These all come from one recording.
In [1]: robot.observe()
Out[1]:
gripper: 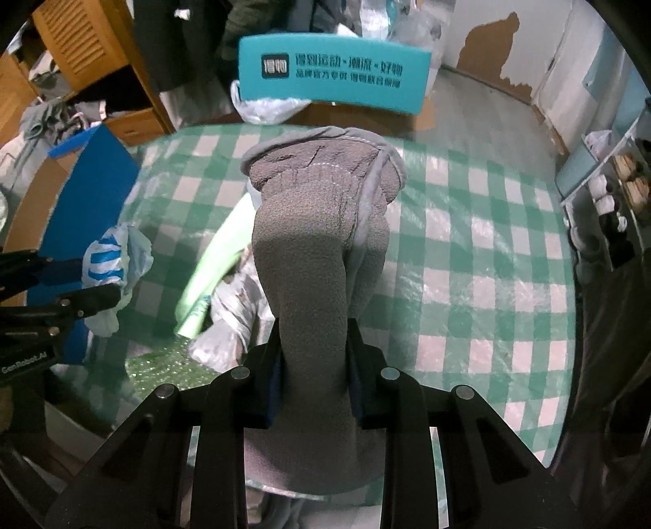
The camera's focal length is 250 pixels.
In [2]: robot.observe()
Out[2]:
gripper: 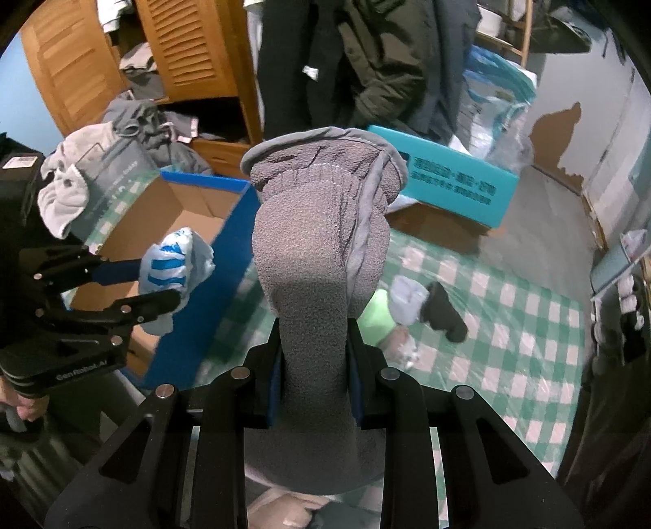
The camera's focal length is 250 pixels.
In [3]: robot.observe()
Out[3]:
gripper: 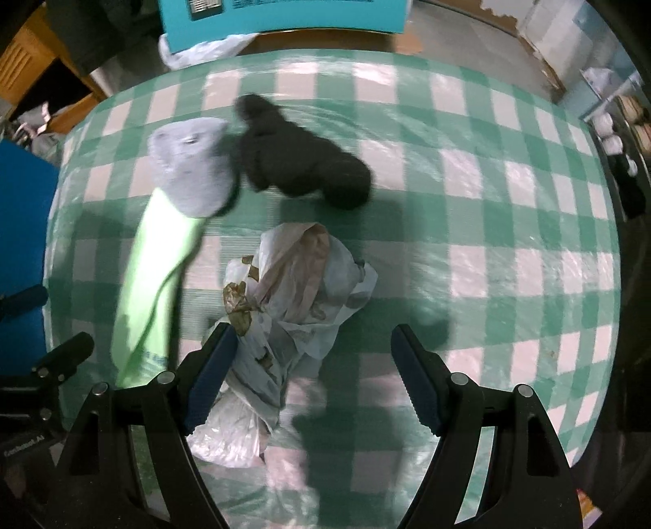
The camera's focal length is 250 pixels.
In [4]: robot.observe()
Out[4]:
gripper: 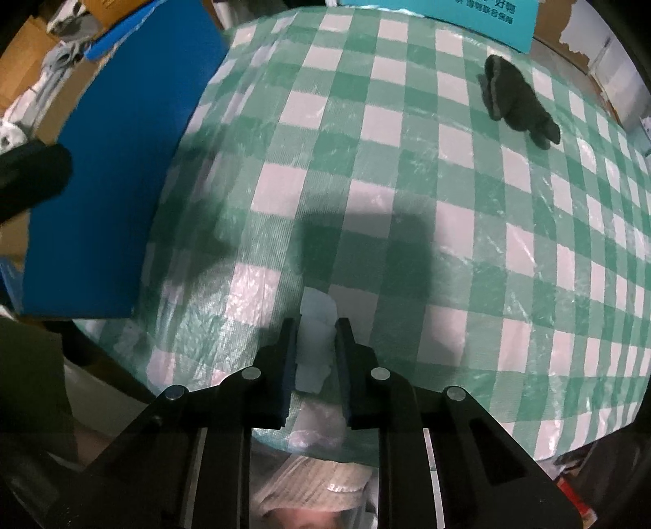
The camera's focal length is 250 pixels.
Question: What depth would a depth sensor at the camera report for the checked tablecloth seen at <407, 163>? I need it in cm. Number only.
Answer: 15.8

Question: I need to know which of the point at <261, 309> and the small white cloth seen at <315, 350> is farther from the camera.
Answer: point at <261, 309>

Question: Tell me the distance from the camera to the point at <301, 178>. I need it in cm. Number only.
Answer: 16.0

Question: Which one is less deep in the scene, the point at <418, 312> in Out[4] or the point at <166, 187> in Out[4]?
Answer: point at <418, 312> in Out[4]

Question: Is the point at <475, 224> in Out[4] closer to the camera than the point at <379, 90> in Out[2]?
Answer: yes

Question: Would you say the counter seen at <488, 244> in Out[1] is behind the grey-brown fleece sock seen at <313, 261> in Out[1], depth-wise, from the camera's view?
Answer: yes

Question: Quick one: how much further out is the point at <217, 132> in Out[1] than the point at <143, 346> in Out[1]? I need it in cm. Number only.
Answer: 8.3

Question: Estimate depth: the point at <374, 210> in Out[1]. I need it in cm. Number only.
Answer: 12.2

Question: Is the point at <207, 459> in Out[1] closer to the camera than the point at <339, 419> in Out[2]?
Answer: yes

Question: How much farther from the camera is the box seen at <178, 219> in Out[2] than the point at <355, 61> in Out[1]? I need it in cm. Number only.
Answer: 14.6

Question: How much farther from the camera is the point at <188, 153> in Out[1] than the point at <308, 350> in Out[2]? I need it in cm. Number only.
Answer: 19.2

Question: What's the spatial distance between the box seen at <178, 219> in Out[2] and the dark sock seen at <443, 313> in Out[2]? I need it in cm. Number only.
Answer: 51.5

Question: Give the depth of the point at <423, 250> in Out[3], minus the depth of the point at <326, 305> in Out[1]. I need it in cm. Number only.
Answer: 4.8

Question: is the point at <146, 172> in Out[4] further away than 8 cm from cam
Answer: yes

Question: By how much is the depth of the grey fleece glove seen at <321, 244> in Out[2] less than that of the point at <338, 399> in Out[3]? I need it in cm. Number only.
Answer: 3.8

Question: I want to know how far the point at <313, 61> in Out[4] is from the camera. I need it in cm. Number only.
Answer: 17.0

